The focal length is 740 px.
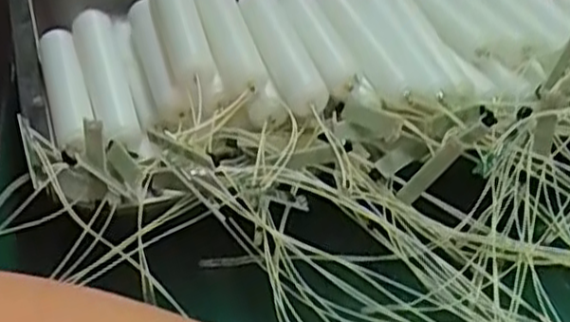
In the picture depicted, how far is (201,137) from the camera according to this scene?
31.5 cm

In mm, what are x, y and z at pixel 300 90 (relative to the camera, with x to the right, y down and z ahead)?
(6, -30, 313)

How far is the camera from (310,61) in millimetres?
340

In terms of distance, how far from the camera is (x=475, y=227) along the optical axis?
0.336 m

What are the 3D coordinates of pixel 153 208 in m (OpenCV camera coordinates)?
(-0.054, 0.020, 0.305)

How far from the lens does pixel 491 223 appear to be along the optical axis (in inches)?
13.10

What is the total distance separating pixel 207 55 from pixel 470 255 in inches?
5.93

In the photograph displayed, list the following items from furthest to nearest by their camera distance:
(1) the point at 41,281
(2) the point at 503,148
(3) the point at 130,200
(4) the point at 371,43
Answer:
(4) the point at 371,43, (2) the point at 503,148, (3) the point at 130,200, (1) the point at 41,281

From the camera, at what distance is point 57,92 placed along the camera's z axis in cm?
41.8

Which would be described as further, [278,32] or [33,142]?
[278,32]

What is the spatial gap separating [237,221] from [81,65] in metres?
0.183

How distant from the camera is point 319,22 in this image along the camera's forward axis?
37.5cm

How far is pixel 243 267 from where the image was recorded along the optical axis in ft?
1.109

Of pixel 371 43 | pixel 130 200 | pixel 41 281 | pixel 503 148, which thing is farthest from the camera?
pixel 371 43

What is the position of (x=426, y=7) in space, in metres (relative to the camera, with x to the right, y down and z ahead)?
(0.083, -0.091, 0.438)

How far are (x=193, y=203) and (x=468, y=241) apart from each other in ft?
0.411

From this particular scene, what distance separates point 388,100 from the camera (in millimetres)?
344

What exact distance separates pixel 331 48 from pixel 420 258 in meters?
0.107

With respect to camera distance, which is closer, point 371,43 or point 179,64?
point 179,64

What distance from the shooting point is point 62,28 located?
0.397 meters

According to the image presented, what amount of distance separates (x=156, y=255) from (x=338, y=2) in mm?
172

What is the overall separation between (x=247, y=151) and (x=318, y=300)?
6.9cm

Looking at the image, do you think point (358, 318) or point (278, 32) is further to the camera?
point (278, 32)
